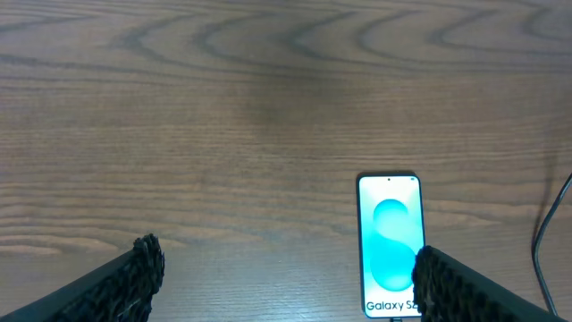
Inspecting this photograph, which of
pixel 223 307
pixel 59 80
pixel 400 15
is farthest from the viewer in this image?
pixel 400 15

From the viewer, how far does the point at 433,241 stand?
13.36 inches

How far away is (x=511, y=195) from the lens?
0.35m

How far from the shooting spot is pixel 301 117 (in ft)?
1.17

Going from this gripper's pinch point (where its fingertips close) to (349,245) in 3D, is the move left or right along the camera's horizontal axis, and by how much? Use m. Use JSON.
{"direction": "right", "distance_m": 0.071}

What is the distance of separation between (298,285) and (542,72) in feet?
1.39

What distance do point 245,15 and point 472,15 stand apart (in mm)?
309

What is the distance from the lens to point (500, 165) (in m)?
0.36

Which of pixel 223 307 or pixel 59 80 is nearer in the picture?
pixel 223 307

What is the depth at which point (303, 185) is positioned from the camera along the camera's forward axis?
343 mm

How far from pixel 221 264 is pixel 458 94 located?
0.36 meters

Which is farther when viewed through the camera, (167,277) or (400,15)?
(400,15)

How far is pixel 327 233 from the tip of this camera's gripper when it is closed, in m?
0.25

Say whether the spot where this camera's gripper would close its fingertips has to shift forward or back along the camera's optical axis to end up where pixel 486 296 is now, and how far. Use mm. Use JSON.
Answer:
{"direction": "back", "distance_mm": 28}

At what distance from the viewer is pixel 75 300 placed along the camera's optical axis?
6.4 cm

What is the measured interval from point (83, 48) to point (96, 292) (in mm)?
394

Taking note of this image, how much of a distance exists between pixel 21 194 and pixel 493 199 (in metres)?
0.55

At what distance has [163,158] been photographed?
1.115ft

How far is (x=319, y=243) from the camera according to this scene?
33.2 centimetres

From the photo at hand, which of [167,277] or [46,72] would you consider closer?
[167,277]

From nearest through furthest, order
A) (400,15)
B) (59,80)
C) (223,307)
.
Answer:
(223,307) < (59,80) < (400,15)

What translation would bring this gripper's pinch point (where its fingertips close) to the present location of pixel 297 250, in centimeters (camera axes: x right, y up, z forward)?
(1.1, -6.8, 23.5)

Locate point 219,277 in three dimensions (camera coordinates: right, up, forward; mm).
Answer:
(-76, -129, 321)

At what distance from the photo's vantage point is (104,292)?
0.07 meters

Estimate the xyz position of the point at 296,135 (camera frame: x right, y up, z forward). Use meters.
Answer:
(0.010, 0.031, 0.353)

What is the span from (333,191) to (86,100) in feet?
1.04

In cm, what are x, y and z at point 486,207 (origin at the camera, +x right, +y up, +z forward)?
(24.1, -5.6, 35.0)
